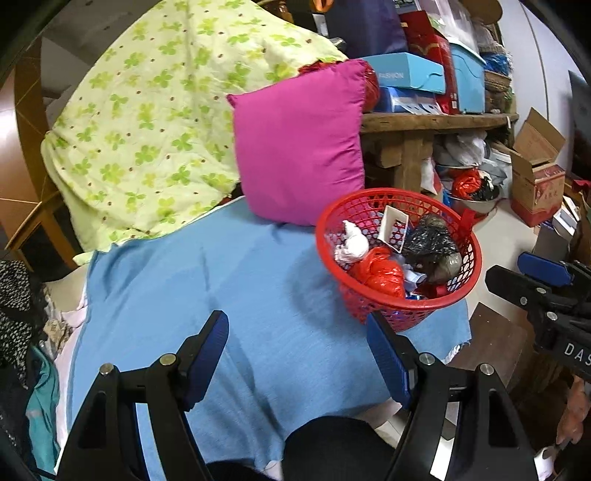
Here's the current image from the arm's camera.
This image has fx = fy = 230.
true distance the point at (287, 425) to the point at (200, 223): 72.3 centimeters.
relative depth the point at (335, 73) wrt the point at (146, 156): -51.5 centimeters.
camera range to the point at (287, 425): 25.1 centimeters.
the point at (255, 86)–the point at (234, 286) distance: 64.4 centimeters.
